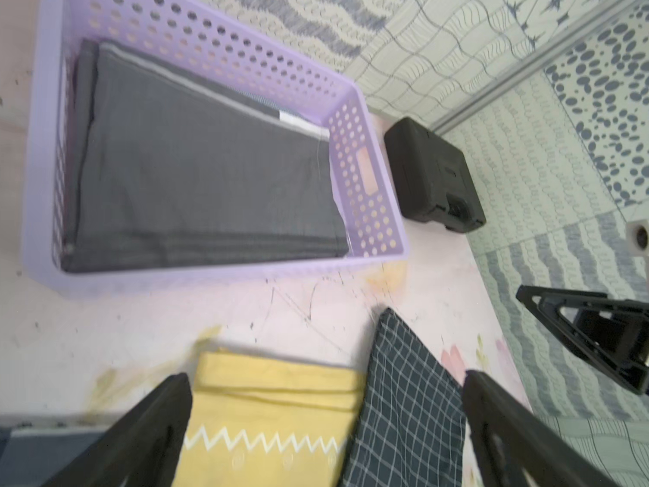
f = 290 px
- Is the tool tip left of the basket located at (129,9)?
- Nope.
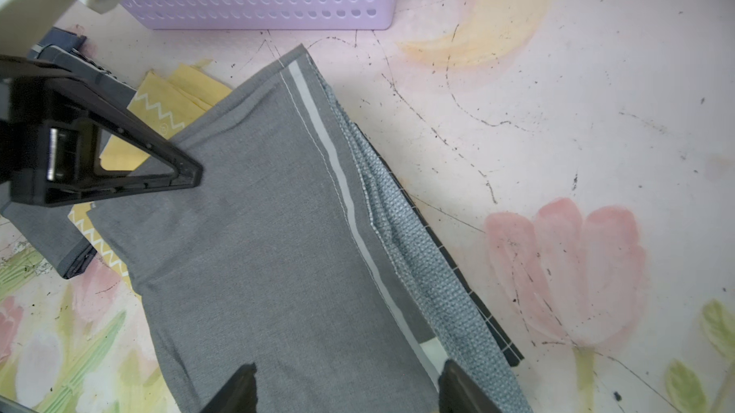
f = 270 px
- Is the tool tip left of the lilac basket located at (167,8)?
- Nope.
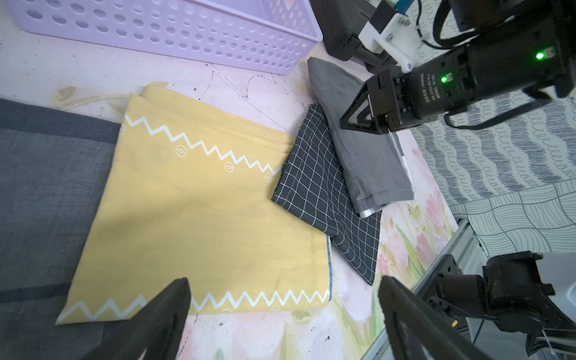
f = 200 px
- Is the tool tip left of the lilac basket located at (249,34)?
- Nope.
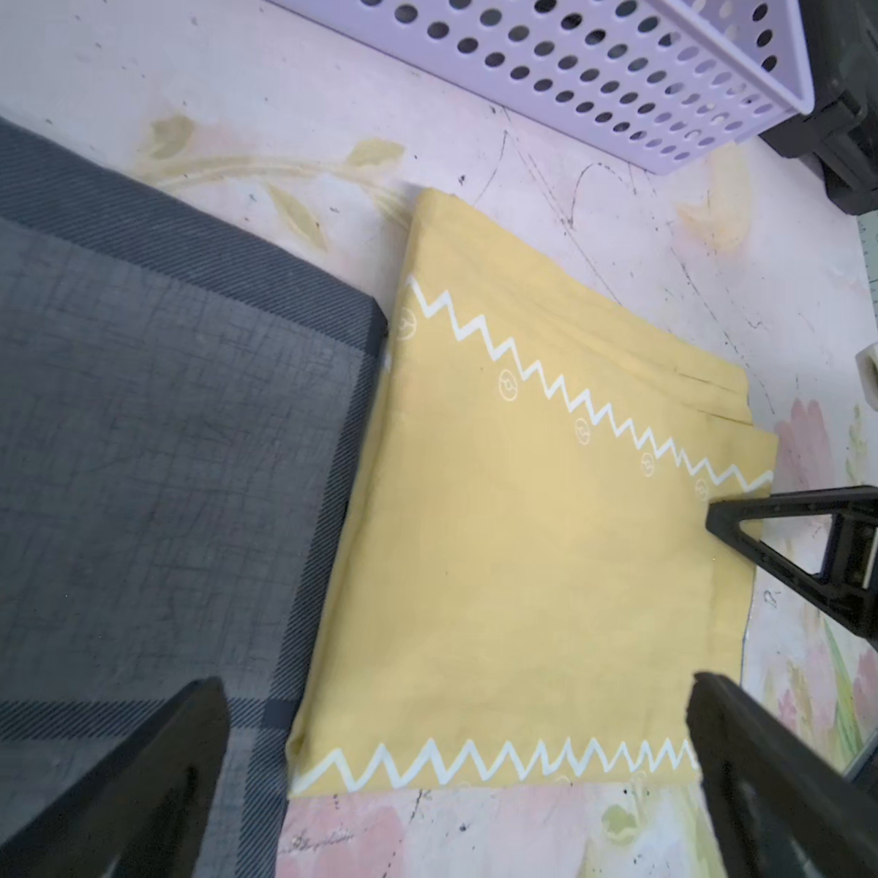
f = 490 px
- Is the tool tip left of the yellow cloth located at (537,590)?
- Yep.
